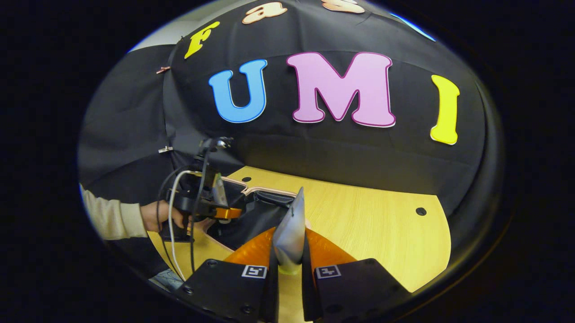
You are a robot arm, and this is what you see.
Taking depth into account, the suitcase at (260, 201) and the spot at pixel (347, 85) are 0.588 metres apart.
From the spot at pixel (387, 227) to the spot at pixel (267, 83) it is 0.746 metres.
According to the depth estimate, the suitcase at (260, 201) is 0.566 metres from the camera.
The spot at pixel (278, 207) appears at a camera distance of 0.527 metres.
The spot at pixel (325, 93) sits 0.421 metres from the camera.
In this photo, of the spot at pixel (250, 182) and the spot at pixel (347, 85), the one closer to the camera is the spot at pixel (347, 85).
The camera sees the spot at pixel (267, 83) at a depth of 0.474 metres.
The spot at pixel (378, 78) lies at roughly 0.311 metres from the camera.
